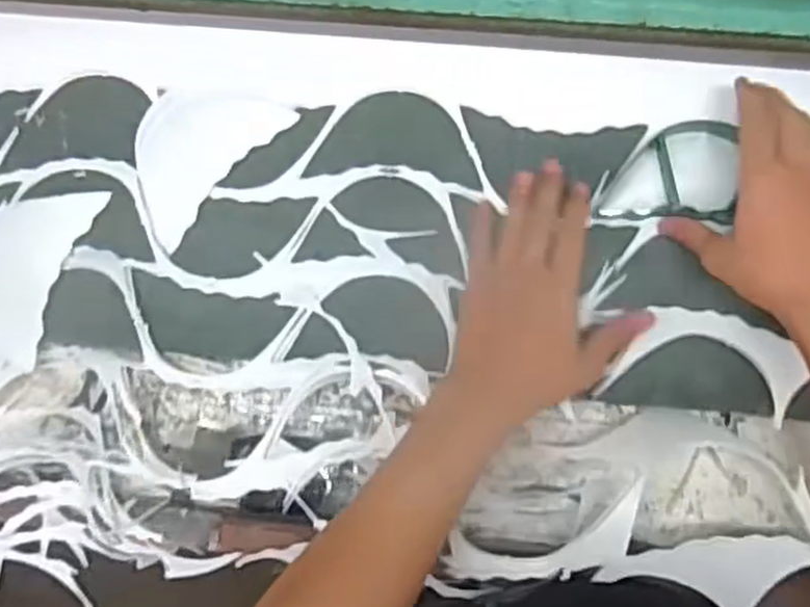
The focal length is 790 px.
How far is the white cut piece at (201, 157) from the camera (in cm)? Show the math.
Edge pixels: (291, 106), (159, 245)
True span ≈ 14.6 cm
Span in the image = √((291 - 159)² + (245 - 106)²) = 192 px
Depth = focal length × true span / span in the image = 790 × 14.6 / 192 = 60.1 cm
